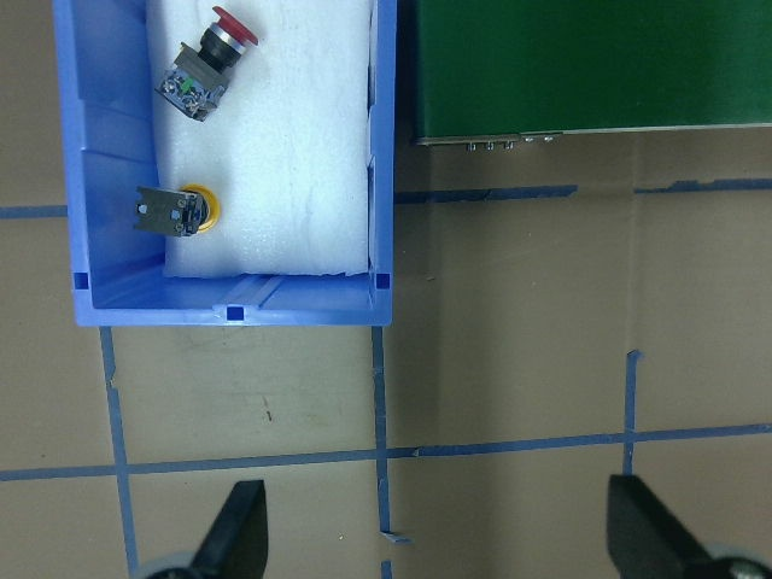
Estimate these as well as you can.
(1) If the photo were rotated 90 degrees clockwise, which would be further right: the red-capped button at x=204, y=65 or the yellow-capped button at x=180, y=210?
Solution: The red-capped button
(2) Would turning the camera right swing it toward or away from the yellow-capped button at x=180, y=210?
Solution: Away from
